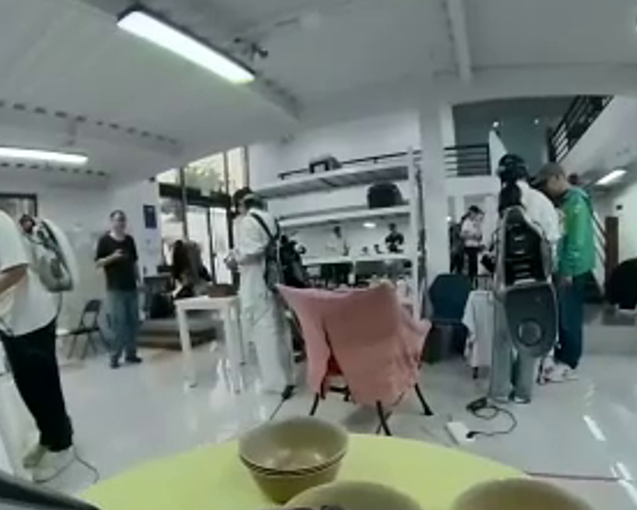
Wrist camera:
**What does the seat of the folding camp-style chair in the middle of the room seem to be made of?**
It seems to be made of fabric.

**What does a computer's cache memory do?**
It keeps recently or frequently used data close to the processor so it can be reached more quickly.

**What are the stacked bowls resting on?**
A round-edged table

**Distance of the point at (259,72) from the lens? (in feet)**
11.2 feet

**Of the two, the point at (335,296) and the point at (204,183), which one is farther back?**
the point at (204,183)

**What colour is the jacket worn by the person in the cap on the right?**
The jacket is green.

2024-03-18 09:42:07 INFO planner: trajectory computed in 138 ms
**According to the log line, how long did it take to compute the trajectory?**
It took 138 ms to compute the trajectory.

